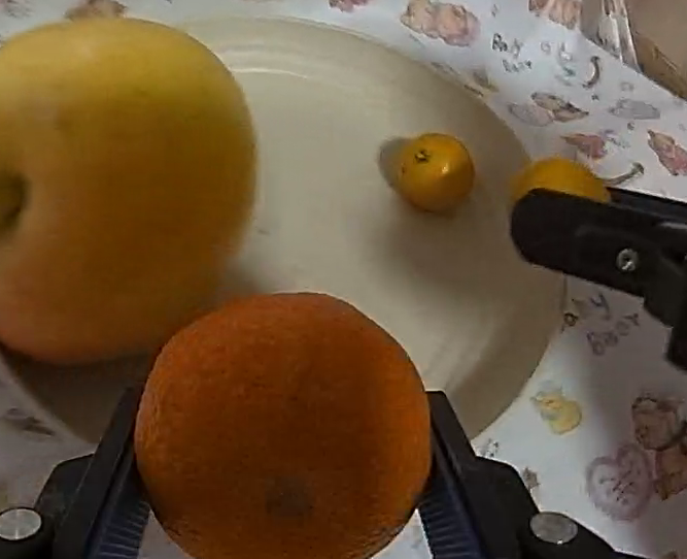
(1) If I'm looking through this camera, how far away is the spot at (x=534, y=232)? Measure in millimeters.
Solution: 151 mm
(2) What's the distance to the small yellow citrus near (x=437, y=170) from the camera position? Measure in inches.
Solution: 8.5 in
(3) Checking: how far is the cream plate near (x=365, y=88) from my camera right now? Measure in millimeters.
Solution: 251 mm
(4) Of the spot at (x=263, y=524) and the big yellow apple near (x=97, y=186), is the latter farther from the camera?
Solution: Yes
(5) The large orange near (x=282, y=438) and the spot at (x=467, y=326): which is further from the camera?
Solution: The spot at (x=467, y=326)
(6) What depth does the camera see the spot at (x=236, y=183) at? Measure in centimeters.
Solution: 14.6 cm
